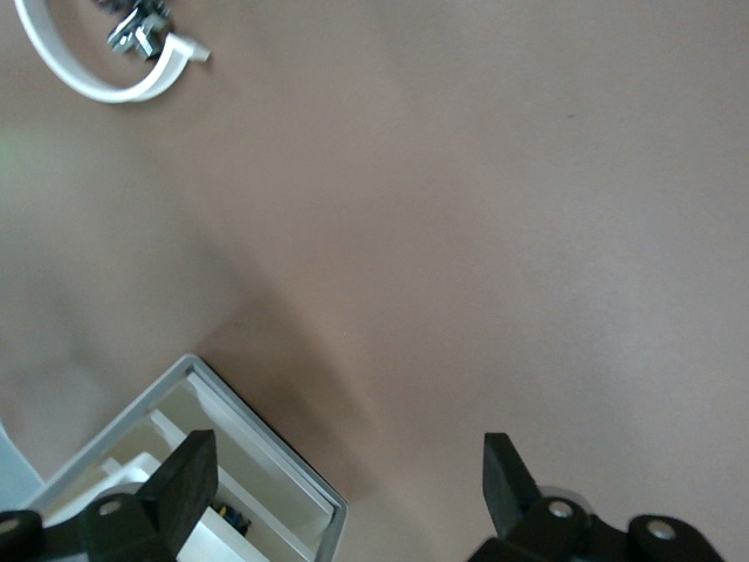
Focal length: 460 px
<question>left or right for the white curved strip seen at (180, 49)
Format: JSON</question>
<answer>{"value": "left"}</answer>
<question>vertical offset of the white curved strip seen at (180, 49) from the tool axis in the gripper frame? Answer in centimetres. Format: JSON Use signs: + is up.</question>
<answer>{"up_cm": 23.9}</answer>
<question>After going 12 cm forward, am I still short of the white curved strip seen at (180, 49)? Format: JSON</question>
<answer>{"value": true}</answer>
